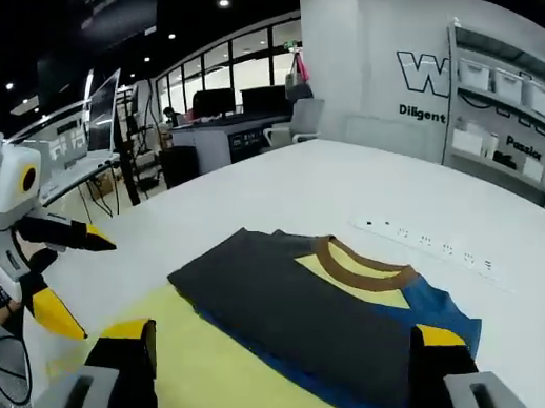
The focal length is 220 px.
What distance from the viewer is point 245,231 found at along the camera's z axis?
0.344 meters

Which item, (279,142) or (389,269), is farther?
(279,142)

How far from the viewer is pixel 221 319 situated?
197 mm

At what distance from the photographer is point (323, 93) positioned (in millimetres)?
2234

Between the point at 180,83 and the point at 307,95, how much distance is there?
426.0 cm

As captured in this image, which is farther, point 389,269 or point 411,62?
point 411,62

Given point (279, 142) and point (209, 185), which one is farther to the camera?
point (279, 142)

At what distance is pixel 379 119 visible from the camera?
889 mm

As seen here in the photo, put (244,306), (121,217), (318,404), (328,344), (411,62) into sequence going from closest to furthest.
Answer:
1. (318,404)
2. (328,344)
3. (244,306)
4. (121,217)
5. (411,62)

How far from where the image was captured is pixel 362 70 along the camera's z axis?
1.929 metres

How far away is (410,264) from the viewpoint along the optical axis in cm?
25.1

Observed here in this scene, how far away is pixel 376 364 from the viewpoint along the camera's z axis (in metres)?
0.138

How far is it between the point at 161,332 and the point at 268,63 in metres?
3.897

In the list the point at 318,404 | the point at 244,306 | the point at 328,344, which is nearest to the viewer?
the point at 318,404

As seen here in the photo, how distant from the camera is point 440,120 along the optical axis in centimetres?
169.6

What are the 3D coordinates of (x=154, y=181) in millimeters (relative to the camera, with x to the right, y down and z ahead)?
(-1742, -367, 2938)

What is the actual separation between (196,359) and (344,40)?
2.722 m

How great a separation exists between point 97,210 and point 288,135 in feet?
9.305

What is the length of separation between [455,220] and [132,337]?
0.509 m

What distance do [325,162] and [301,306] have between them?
536 millimetres

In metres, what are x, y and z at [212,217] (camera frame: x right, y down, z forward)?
(-0.114, 0.024, 0.406)

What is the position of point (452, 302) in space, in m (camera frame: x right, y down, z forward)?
(0.210, 0.108, 0.175)

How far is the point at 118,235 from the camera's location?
372mm
